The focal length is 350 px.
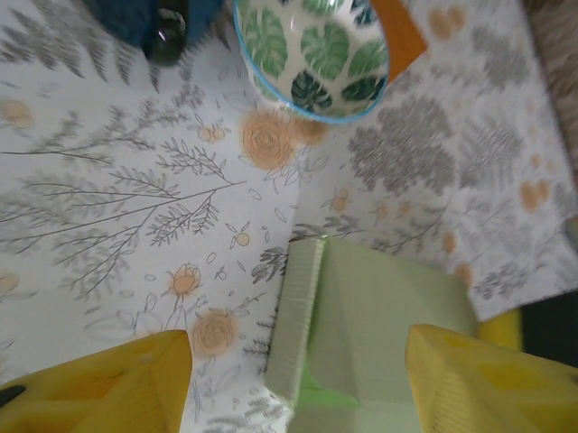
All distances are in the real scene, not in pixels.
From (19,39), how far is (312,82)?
19.1cm

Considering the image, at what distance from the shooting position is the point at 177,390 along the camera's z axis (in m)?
0.09

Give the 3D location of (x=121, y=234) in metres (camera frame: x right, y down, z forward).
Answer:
(-0.102, 0.011, 0.208)

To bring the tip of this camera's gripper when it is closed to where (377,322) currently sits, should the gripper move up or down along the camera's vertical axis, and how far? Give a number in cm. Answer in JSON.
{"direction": "down", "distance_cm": 2.7}

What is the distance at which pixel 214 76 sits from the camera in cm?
25.3

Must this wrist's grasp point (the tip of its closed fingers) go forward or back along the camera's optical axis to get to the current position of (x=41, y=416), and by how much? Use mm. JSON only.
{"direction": "back", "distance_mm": 34}

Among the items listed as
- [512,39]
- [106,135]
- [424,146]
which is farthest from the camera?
[512,39]

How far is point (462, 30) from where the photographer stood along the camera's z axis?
425mm

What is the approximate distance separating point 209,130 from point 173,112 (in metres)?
0.03

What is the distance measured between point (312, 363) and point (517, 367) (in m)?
0.15

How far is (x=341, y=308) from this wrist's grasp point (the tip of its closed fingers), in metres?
0.11

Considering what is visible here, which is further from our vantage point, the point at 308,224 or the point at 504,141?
the point at 504,141

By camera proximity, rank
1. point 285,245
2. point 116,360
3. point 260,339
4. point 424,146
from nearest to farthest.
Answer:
point 116,360 < point 260,339 < point 285,245 < point 424,146

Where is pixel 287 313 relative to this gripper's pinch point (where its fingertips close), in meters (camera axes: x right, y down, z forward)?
(-0.005, 0.031, 0.144)

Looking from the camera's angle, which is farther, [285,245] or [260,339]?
[285,245]

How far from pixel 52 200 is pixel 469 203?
375 millimetres

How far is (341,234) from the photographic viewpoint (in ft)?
0.95

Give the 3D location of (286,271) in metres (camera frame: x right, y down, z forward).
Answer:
(-0.004, 0.039, 0.257)

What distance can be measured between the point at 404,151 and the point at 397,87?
0.219 feet

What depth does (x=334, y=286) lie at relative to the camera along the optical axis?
0.21m

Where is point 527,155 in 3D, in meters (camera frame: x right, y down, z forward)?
(0.310, -0.081, 0.459)

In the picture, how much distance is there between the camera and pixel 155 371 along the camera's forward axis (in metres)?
0.07

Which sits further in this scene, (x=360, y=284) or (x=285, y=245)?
(x=285, y=245)

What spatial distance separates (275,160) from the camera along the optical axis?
0.27 meters

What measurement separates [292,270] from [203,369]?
86mm

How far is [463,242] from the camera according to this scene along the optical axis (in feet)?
1.20

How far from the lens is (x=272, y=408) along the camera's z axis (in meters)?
0.24
